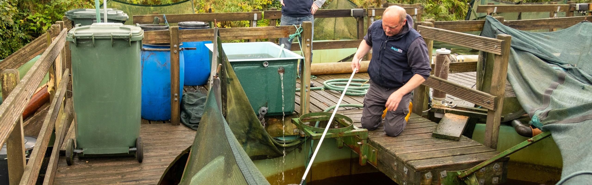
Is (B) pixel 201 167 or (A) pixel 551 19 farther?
(A) pixel 551 19

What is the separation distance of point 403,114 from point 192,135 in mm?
2005

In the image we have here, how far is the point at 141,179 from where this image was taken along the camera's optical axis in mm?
3721

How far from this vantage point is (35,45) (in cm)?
549

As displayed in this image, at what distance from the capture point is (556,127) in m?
3.98

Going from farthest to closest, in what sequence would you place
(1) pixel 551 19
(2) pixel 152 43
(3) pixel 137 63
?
(1) pixel 551 19 → (2) pixel 152 43 → (3) pixel 137 63

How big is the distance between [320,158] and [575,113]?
251 centimetres

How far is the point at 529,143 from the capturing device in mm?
4070

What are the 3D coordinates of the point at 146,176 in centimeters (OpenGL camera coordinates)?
(-113, -64, -377)

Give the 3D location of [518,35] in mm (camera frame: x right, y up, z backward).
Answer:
(2315, 598, -5160)

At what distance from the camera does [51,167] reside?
11.3 ft

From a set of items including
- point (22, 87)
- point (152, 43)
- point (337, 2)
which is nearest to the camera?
point (22, 87)

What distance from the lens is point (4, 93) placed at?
243 centimetres

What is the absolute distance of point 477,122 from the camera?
5512 mm

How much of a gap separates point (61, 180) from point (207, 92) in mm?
2700

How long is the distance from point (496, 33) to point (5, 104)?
4.69m

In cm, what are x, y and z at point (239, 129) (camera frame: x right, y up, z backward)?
(-47, -30, -411)

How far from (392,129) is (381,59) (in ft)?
2.24

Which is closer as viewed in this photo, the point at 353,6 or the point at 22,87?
the point at 22,87

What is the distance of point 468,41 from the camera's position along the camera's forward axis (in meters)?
4.51

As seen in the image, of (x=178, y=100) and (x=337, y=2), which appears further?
(x=337, y=2)

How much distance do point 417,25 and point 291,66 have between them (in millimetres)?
1431

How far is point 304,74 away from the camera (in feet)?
16.3
